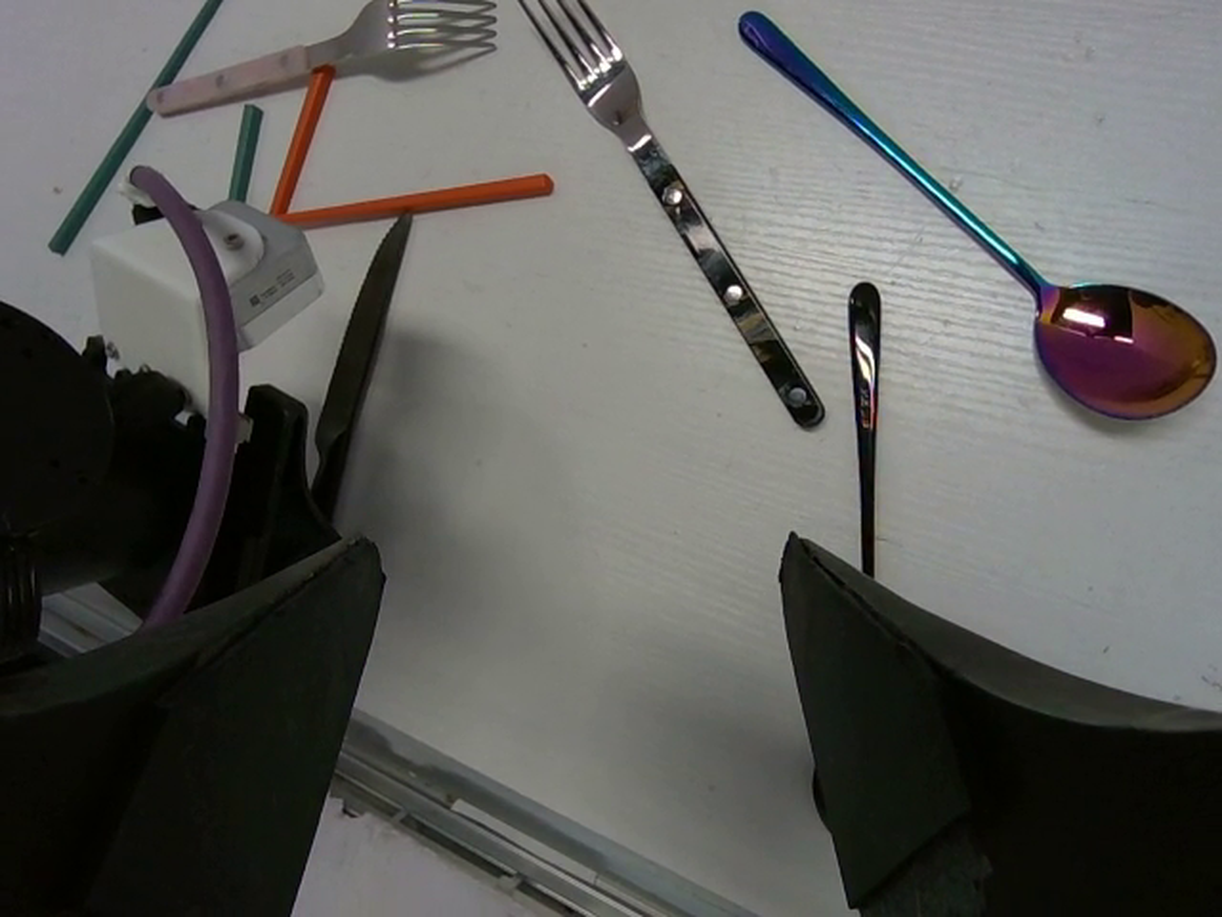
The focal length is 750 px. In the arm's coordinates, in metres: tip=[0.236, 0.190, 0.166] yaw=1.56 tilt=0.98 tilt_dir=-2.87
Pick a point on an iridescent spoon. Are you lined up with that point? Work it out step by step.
Iridescent spoon: at (1121, 348)
Where the gripper would land if lowered straight down: (746, 525)
Gap right in the picture: about 0.119 m
Gap up in the picture: about 0.056 m
Picture right, in the arm's axes = (cos(yaw), sin(yaw)) = (cos(1.56), sin(1.56)) = (0.011, 1.000)
Picture up, in the arm's axes = (-sin(yaw), cos(yaw)) = (-1.000, 0.011)
Move = gap right * picture right + gap up * picture up = 0.119 * (0.011, 1.000) + 0.056 * (-1.000, 0.011) = (-0.055, 0.120) m
New position = tip + move = (0.236, 0.190) + (-0.055, 0.120) = (0.181, 0.310) m
Length of the move = sqrt((-0.055)^2 + 0.120^2) = 0.132 m
Lined up (within 0.02 m)? 0.132 >= 0.02, so no
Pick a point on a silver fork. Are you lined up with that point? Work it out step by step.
Silver fork: at (587, 52)
Where the gripper would land if lowered straight down: (746, 525)
Gap right in the picture: about -0.066 m
Gap up in the picture: about 0.198 m
Picture right, in the arm's axes = (cos(yaw), sin(yaw)) = (cos(1.56), sin(1.56)) = (0.011, 1.000)
Picture up, in the arm's axes = (-sin(yaw), cos(yaw)) = (-1.000, 0.011)
Move = gap right * picture right + gap up * picture up = -0.066 * (0.011, 1.000) + 0.198 * (-1.000, 0.011) = (-0.199, -0.064) m
New position = tip + move = (0.236, 0.190) + (-0.199, -0.064) = (0.037, 0.126) m
Length of the move = sqrt((-0.199)^2 + (-0.064)^2) = 0.209 m
Lined up (within 0.02 m)? 0.209 >= 0.02, so no
